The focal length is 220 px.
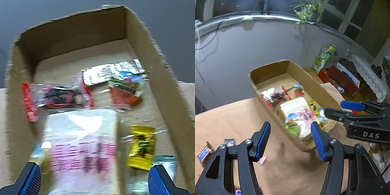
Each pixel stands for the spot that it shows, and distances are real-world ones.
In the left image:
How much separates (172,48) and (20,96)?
2.069ft

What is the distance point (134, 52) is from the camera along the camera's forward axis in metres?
0.303

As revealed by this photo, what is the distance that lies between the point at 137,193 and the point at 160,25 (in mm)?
586

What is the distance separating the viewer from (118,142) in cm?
20.7

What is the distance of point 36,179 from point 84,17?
9.47 inches

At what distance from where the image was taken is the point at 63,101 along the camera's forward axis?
0.246 m

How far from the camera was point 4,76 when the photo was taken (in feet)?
3.039

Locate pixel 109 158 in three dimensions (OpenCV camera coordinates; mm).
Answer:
(11, 56, 194)

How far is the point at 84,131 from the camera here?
21.2 centimetres

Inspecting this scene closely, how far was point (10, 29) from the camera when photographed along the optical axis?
2.241ft

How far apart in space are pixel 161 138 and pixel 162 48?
579 millimetres

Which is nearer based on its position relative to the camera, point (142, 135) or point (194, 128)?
point (194, 128)

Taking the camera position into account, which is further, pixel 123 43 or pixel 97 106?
pixel 123 43

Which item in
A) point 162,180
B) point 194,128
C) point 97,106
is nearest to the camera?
point 162,180

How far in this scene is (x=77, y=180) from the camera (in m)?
0.186

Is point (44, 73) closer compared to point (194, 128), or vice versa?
point (194, 128)

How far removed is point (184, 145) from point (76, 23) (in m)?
0.212

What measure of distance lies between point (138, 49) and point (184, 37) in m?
0.494

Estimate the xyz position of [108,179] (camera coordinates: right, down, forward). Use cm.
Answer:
(1.0, 7.3, 18.4)

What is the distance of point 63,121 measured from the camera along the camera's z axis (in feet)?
0.733

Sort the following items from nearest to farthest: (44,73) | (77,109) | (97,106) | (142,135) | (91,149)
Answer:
(91,149) → (142,135) → (77,109) → (97,106) → (44,73)

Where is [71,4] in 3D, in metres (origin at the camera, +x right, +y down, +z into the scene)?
(-0.077, -0.279, 0.603)

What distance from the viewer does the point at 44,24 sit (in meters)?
0.280
